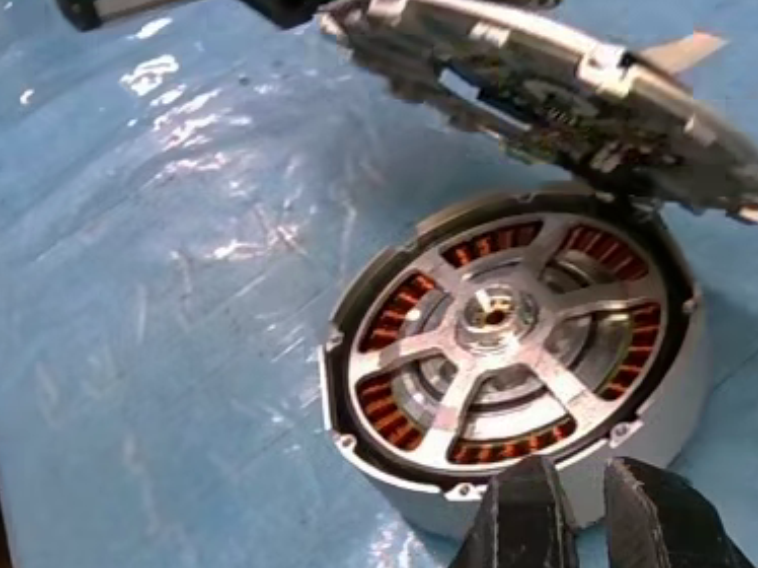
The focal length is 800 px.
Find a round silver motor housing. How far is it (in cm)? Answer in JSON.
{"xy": [532, 325], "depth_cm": 18.3}
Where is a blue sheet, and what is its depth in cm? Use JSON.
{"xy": [167, 187], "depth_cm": 33.8}
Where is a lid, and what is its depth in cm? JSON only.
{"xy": [586, 106], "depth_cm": 14.2}
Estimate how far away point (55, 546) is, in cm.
23.8
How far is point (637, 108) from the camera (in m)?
0.13
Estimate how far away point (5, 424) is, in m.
0.28
